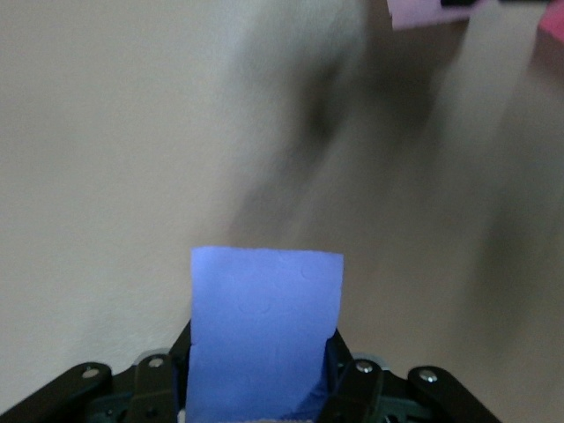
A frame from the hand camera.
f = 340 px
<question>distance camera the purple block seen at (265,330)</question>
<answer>About 12.7 cm.</answer>
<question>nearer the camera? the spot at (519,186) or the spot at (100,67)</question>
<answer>Closer: the spot at (100,67)</answer>
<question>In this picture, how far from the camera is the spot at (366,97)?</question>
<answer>22.7 cm or so.</answer>
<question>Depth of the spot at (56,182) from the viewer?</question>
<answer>It's roughly 20.2 cm from the lens.</answer>
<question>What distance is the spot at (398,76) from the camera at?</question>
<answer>Roughly 23.0 cm from the viewpoint.</answer>
